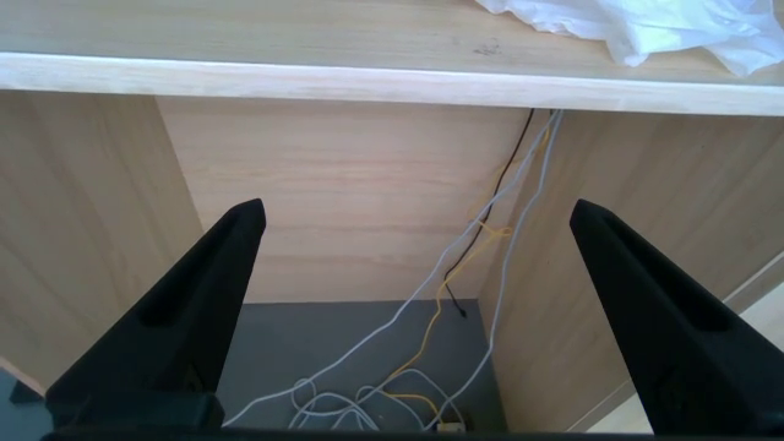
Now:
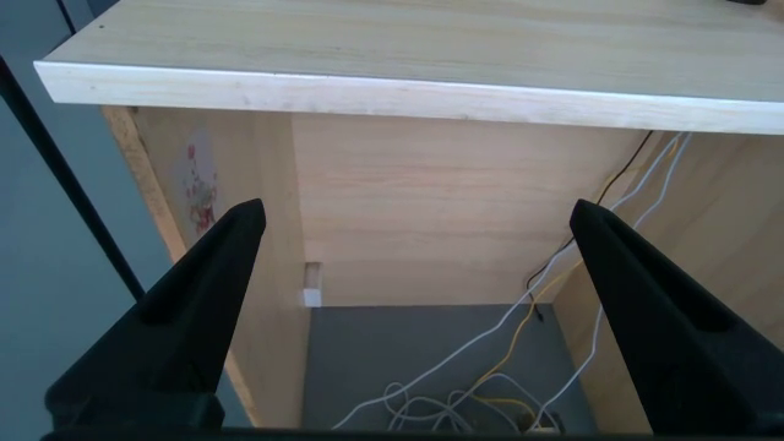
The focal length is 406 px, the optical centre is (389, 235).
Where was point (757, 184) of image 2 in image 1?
[605, 170]
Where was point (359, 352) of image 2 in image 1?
[272, 346]
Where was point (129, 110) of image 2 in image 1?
out of view
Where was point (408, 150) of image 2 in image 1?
[285, 143]
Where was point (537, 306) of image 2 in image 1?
[457, 302]
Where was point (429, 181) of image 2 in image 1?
[315, 175]
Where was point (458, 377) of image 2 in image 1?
[369, 372]
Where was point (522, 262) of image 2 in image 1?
[435, 257]
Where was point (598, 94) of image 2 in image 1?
[73, 57]
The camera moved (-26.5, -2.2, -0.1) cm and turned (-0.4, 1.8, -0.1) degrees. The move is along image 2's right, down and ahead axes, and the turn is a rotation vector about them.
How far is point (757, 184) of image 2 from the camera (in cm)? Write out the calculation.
In image 1: (605, 170)
Lens distortion: small
Corrected for the turn = (605, 170) rotated by (0.4, -1.8, 0.1) degrees = (589, 169)
Parallax in x = 589 - 757 = -168 px
Pixels from centre = 589 - 389 = 200 px
Depth = (focal length * move right - pixels from centre * move ahead) / parallax = (406 * (-26.5) - 200 * (-0.1)) / (-168) = (-10759 - (-20)) / (-168) = -10739 / (-168) = 63.9 cm
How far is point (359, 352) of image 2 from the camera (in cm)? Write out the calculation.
In image 1: (272, 346)
Lens distortion: small
Corrected for the turn = (272, 346) rotated by (0.4, -1.8, 0.1) degrees = (258, 344)
Parallax in x = 258 - 359 = -101 px
Pixels from centre = 258 - 389 = -131 px
Depth = (focal length * move right - pixels from centre * move ahead) / parallax = (406 * (-26.5) - (-131) * (-0.1)) / (-101) = (-10759 - 13.1) / (-101) = -10772.1 / (-101) = 106.7 cm
